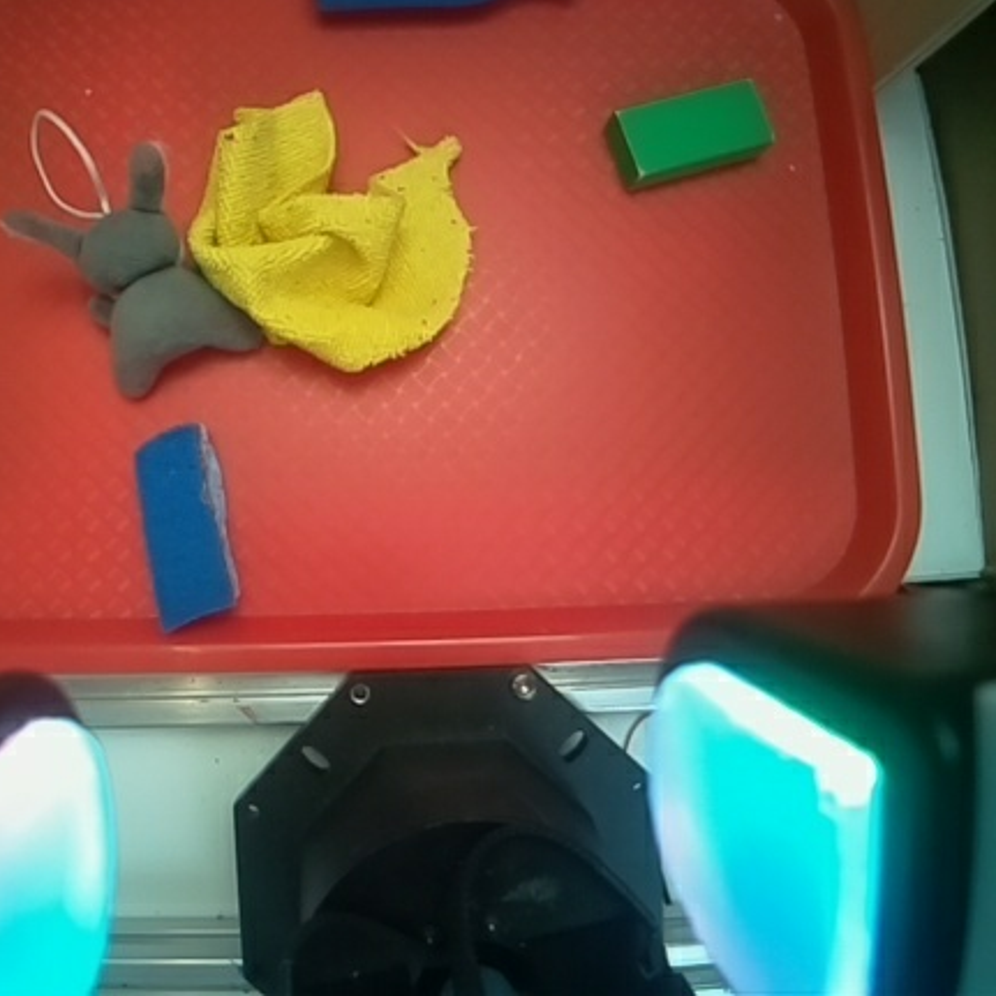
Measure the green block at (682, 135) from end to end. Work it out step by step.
Actual size: about 6.7 cm
Edges: (614, 153), (767, 114)
Size in pixels = sqrt((767 - 614)^2 + (153 - 114)^2) = 158 px
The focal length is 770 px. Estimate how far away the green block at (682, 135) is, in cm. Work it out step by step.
Depth = focal length * actual size / size in pixels = 770 * 6.7 / 158 = 32.7 cm
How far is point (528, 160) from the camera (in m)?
0.317
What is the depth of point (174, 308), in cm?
28.2
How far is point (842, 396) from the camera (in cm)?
31.0
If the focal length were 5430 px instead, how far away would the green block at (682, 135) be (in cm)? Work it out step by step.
Depth = focal length * actual size / size in pixels = 5430 * 6.7 / 158 = 230.3 cm
